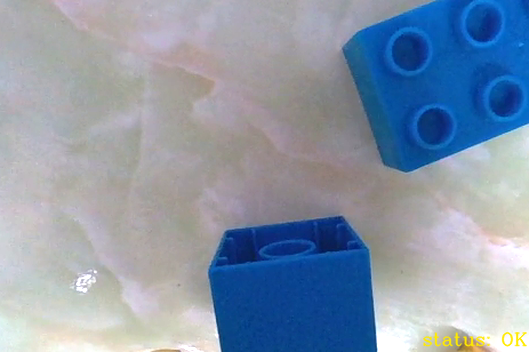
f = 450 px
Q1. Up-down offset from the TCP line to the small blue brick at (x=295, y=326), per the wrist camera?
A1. Up by 0.8 cm.

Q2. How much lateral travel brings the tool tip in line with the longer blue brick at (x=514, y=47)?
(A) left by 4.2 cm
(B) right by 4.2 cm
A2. B

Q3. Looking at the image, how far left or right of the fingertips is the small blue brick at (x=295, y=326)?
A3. Left by 0.3 cm.

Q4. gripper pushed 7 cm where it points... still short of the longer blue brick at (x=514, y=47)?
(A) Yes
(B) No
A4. B

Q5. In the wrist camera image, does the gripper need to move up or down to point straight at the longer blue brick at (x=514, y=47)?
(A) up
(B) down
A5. A

